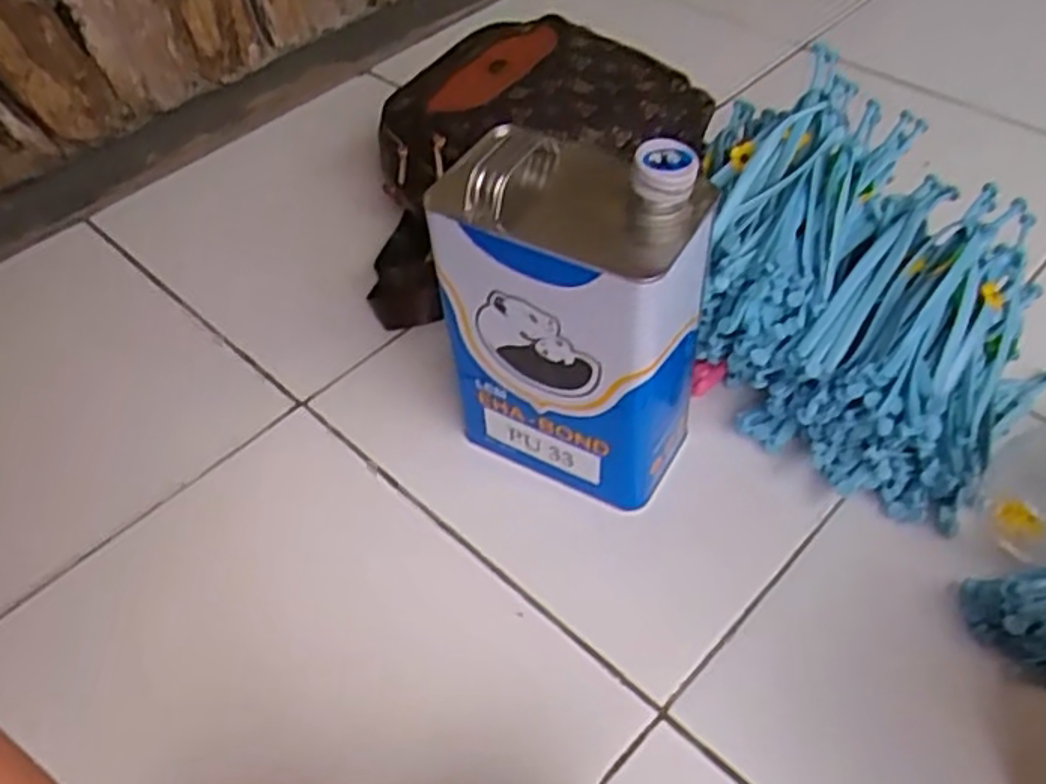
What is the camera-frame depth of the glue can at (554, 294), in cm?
62.8
